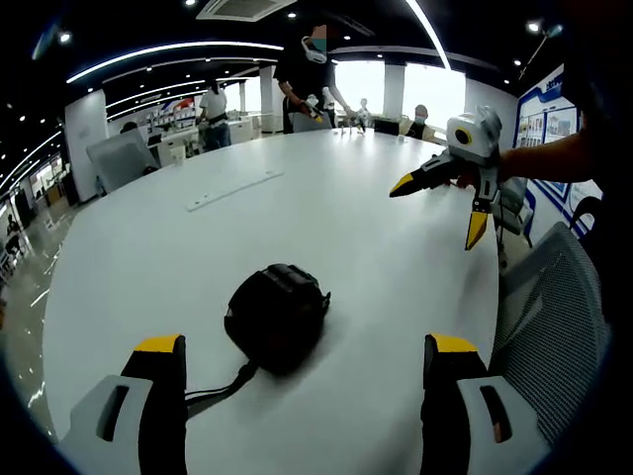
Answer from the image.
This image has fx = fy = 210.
<question>How far would I have to move to get from the point at <252, 276> to the tape measure seen at <278, 317> in a straight line?</question>
<answer>37 mm</answer>
<question>how far away is the tape measure seen at <278, 317> from the camera in this shot</question>
<answer>135 mm</answer>
<question>Let me know the depth of the point at <323, 393>.</question>
<answer>155 mm</answer>
